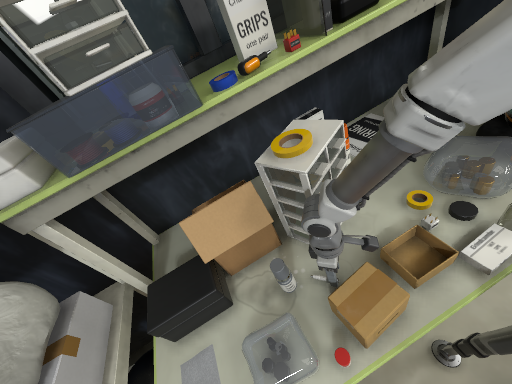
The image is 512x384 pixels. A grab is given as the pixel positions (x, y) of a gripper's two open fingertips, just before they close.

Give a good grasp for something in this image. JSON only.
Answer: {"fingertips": [[271, 278], [290, 265]]}

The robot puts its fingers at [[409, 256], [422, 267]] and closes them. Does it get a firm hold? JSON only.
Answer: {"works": false, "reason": "misses"}

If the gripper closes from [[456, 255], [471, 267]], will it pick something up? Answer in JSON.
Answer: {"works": false, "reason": "finger_hits_object"}

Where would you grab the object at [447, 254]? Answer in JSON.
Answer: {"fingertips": [[429, 264], [442, 281]]}

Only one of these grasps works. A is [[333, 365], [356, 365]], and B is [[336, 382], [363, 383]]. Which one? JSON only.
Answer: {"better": "A", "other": "misses"}

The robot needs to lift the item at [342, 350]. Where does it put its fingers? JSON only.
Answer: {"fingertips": [[332, 363], [354, 354]]}

